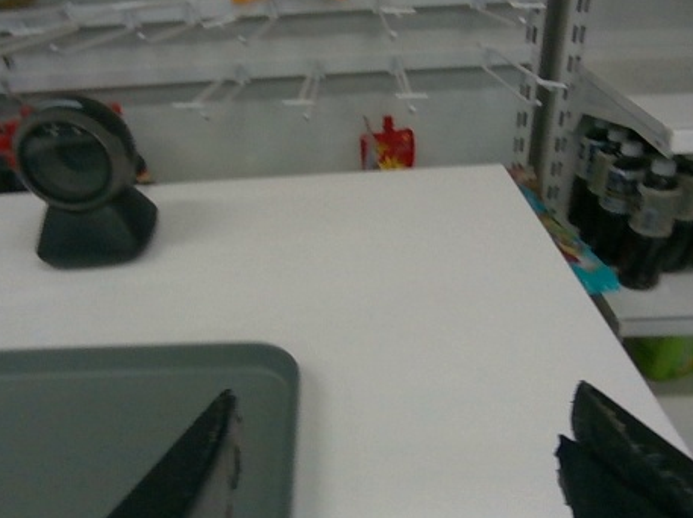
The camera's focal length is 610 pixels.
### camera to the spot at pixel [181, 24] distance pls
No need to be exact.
100 centimetres

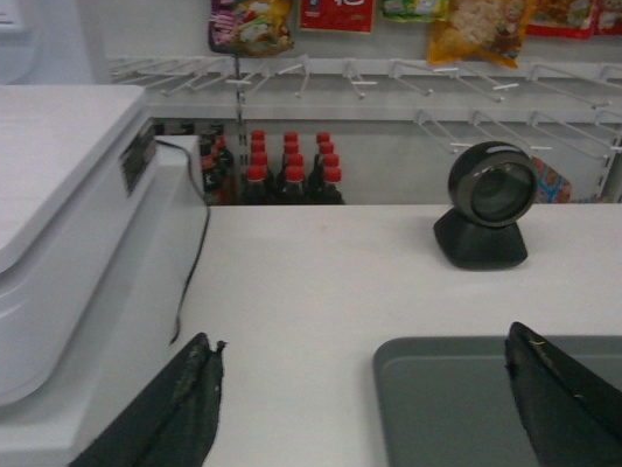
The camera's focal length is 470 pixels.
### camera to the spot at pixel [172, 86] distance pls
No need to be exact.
103 centimetres

